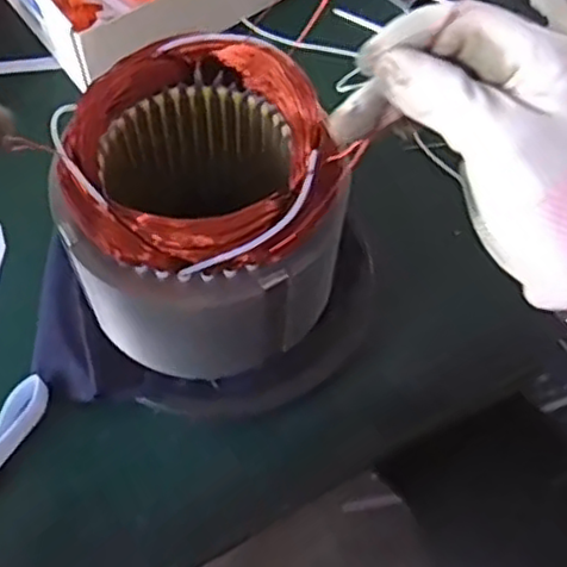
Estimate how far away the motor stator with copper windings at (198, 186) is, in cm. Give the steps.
Opposite edges: (198, 34), (198, 381)
Physical span ≈ 19.0 cm
Span in the image = 381 - 34 = 347 px
Focal length ≈ 780 px
Distance from the camera = focal length * physical span / span in the image = 780 * 19.0 / 347 = 42.7 cm
